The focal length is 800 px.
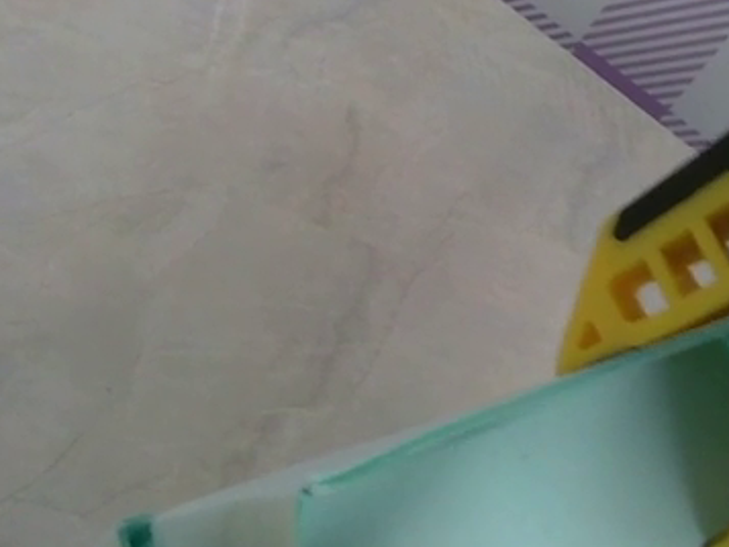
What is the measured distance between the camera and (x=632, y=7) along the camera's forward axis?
60.6cm

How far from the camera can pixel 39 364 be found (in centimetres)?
22.9

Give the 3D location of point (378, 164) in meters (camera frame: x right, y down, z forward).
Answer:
(0.007, -0.050, 0.371)

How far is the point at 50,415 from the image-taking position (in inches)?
8.64

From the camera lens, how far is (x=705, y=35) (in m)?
0.586

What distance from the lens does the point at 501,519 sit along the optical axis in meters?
0.121

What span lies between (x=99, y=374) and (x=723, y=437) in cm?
16.9

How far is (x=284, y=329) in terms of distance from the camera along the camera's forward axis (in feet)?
0.909

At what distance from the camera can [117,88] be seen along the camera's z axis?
32.9 centimetres

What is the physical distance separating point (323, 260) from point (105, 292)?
87 millimetres

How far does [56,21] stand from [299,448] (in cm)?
21.5

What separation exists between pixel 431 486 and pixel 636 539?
43 mm

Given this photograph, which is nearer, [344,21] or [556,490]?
[556,490]

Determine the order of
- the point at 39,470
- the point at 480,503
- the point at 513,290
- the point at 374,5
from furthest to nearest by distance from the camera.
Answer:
the point at 374,5 → the point at 513,290 → the point at 39,470 → the point at 480,503

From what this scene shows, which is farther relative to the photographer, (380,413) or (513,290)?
(513,290)

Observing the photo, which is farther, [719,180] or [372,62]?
[372,62]

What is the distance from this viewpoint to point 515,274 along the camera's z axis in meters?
0.358

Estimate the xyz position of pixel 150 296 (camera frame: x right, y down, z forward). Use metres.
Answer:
(-0.069, 0.008, 0.263)

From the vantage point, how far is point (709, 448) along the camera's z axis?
0.507 ft

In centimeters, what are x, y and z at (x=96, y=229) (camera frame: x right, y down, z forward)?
(-9.0, -1.4, 27.3)

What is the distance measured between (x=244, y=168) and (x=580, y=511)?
0.230m

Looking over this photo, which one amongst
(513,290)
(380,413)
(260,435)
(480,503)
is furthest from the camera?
(513,290)

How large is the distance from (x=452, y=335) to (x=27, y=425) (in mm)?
159
